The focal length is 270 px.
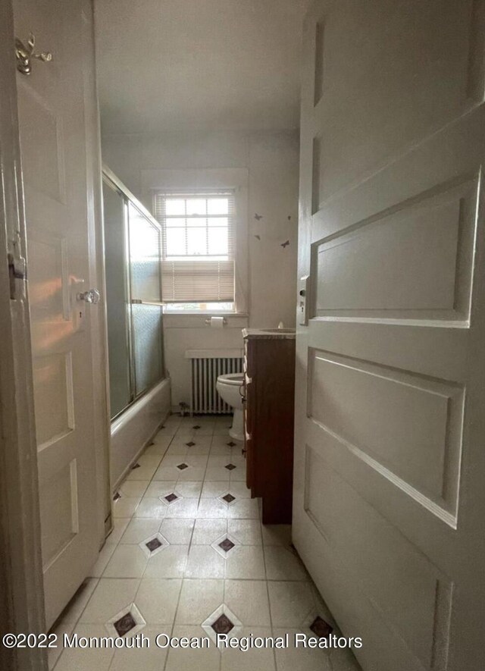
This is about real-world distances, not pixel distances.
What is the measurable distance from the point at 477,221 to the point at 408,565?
0.68m

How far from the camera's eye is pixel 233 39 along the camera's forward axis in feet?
5.23

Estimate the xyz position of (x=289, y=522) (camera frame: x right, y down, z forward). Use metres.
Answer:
(0.22, 0.89, 1.30)

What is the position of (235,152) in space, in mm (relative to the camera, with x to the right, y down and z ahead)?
(-65, -1650, 2471)

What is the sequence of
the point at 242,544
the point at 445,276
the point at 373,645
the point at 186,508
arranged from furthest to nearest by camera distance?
the point at 186,508 → the point at 242,544 → the point at 373,645 → the point at 445,276

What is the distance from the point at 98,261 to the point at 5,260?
76cm

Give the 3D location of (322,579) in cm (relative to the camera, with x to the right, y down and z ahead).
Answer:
(26, 80, 90)

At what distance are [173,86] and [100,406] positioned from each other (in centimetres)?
218

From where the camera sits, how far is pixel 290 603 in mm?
923

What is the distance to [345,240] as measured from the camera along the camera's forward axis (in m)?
0.78

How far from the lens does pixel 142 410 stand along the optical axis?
1.93m

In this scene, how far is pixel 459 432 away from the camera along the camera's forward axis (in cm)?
47

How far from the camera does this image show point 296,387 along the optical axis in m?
1.08

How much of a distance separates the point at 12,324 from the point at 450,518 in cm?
83

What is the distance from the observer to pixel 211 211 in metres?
2.57

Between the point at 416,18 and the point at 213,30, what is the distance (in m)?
1.57

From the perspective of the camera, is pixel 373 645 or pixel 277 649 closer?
pixel 373 645

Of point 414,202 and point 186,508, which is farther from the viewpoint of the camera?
point 186,508

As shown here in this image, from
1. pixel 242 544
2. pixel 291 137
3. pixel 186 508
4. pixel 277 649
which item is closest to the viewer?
pixel 277 649

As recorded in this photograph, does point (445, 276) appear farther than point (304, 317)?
No

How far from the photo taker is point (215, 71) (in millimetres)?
1801

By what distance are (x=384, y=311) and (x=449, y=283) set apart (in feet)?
0.52

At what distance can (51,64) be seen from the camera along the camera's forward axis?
0.83 metres
